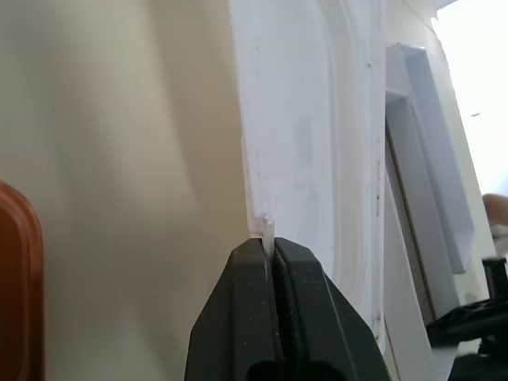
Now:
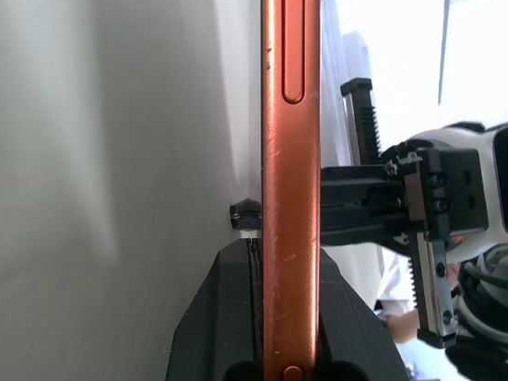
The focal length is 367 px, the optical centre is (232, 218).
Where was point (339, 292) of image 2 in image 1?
on the gripper
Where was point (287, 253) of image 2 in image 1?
moved
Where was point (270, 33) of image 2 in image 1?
moved
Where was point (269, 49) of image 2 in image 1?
moved
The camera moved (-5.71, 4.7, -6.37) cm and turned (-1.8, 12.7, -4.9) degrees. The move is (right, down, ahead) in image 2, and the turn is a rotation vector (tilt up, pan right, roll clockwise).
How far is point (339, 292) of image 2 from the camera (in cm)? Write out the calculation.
Match in image 1: it moves with the camera, so can't triangulate
Depth by eye ≈ 7.1 cm
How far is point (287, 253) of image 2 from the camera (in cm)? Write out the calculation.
Match in image 1: it moved, so can't triangulate
Depth by eye ≈ 5.8 cm
